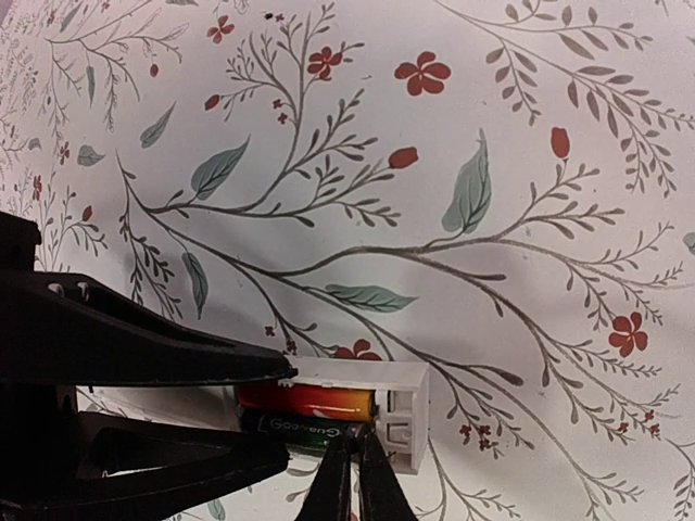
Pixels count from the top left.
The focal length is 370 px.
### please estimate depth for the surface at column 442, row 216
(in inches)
4.3in.

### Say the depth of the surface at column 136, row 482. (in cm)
6.7cm.

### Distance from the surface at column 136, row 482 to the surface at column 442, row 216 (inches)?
4.3in.

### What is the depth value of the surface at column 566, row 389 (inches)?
3.8in.

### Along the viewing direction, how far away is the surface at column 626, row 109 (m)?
0.087m.

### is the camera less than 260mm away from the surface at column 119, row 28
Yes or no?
Yes.

